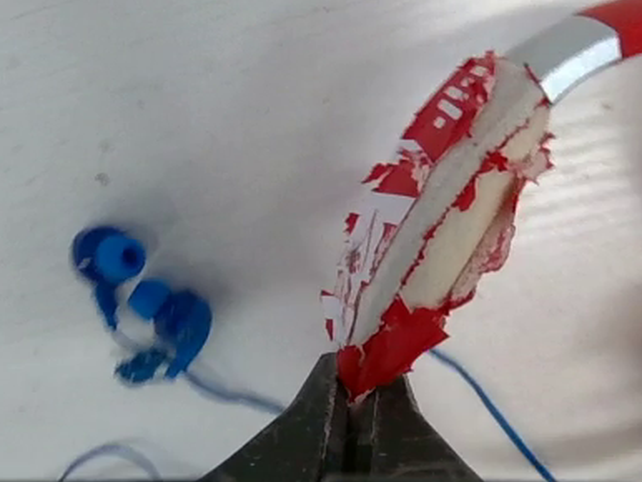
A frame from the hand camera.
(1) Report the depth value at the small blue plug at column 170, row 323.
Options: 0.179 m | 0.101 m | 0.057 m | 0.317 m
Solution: 0.179 m
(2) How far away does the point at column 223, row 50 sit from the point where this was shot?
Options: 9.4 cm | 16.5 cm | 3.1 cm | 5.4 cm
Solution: 16.5 cm
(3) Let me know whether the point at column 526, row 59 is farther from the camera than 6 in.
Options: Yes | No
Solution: No
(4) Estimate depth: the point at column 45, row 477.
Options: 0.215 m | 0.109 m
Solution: 0.215 m
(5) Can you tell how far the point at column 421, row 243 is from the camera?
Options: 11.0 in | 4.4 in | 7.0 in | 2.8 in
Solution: 4.4 in
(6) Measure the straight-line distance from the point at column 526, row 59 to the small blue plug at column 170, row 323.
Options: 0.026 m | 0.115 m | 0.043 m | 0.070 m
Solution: 0.115 m
